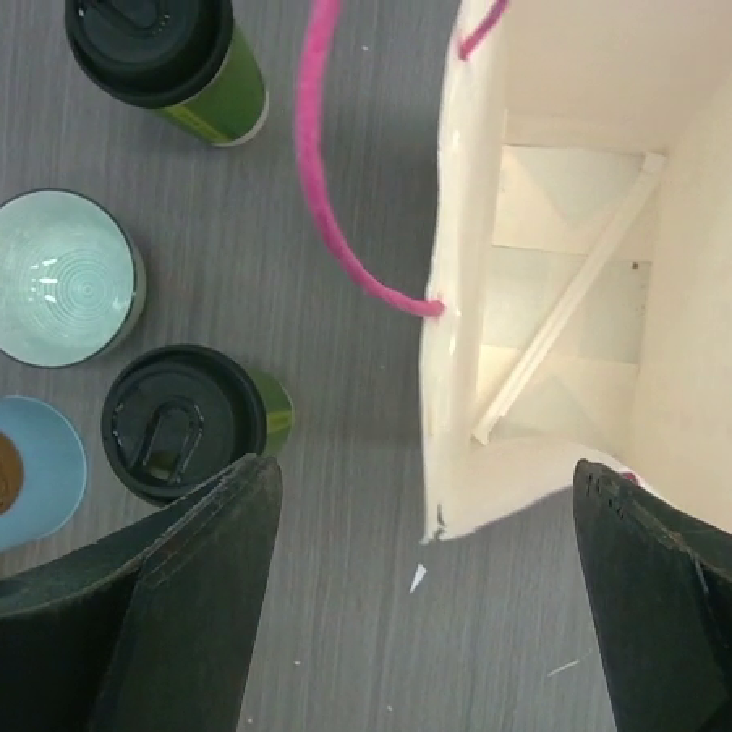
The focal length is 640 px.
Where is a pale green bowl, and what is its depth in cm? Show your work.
Position in the image: (52, 276)
Edge pixels: (2, 204), (101, 352)
Span in pixels = sqrt((101 - 2)^2 + (352 - 204)^2) = 178 px
Actual span: about 10.9 cm
Distance from the camera = focal length * actual span / span in pixels = 640 * 10.9 / 178 = 39.2 cm
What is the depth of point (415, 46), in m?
0.434
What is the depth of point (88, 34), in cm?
32.4
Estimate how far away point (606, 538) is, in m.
0.120
